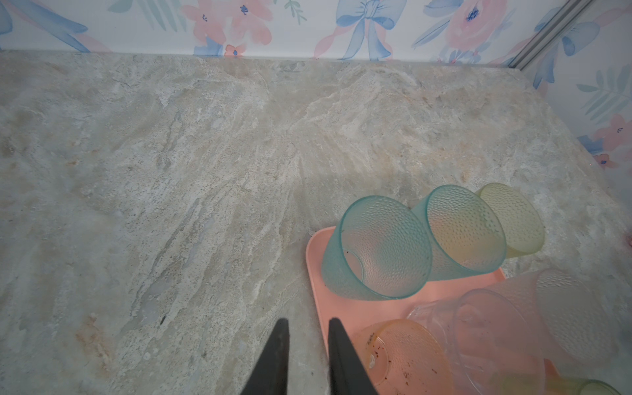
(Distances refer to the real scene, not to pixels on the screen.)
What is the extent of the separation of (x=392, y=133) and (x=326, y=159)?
0.147 meters

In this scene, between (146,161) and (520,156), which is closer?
(146,161)

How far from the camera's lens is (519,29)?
1.826 ft

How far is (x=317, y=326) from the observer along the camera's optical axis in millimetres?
251

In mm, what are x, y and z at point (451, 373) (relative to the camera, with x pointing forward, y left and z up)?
(176, -112, -127)

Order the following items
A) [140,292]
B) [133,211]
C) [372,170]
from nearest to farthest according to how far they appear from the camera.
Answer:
[140,292]
[133,211]
[372,170]

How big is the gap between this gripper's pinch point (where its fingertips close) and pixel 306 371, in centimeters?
17.8

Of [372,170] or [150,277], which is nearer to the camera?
[150,277]

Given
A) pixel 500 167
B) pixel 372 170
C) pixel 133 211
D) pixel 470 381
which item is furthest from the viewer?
pixel 500 167

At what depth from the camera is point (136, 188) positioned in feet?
0.913

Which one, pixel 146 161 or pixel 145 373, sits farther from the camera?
pixel 146 161

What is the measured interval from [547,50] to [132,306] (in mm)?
1004

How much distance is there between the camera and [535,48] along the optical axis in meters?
0.593

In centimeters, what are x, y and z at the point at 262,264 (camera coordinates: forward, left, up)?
(26.8, 5.9, -7.0)

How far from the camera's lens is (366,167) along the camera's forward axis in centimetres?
36.3

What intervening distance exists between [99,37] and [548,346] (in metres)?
0.685

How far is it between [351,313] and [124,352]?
230 mm

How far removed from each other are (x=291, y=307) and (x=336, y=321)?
17.9 centimetres

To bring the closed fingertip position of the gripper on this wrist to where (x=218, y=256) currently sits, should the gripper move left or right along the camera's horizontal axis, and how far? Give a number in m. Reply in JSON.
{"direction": "left", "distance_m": 0.109}

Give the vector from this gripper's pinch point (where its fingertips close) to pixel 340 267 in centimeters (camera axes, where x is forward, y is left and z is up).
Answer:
(8.0, -2.4, 0.3)

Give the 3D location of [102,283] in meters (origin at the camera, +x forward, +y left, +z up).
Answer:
(0.231, 0.217, -0.079)

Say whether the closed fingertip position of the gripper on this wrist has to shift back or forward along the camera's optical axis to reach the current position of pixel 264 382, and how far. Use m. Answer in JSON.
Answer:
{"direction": "back", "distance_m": 0.033}

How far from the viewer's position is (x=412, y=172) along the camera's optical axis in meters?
0.377

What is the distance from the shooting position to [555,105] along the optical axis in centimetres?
58.6

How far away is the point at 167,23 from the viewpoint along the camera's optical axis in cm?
37.1

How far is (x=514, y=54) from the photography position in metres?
0.620

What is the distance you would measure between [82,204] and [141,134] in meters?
0.110
